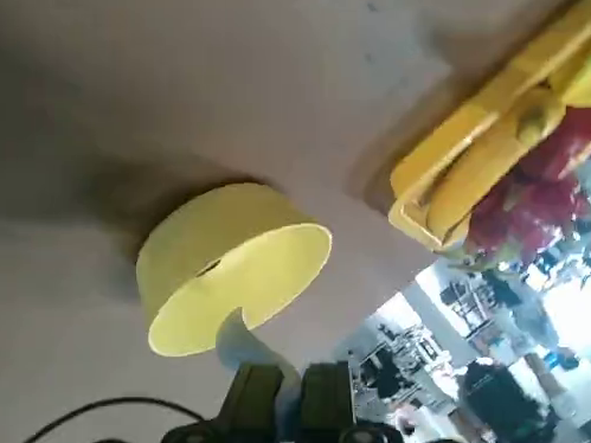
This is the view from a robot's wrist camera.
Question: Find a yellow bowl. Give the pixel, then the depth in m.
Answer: column 237, row 265, 0.321 metres

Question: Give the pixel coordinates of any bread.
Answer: Not in this picture.

